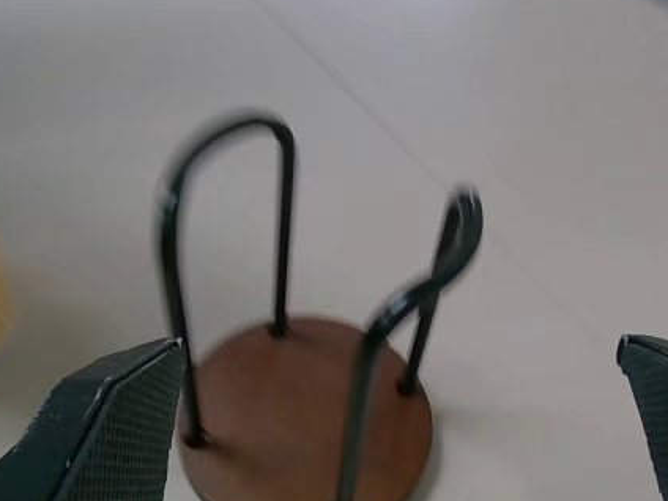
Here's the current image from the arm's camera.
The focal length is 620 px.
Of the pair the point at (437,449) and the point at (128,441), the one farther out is the point at (437,449).
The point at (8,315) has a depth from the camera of 28 cm.
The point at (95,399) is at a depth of 7 cm.
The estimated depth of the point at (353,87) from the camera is 49 cm.
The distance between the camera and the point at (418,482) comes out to 24 cm.
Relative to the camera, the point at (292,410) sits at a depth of 26 cm.
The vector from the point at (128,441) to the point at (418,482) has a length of 19 cm.
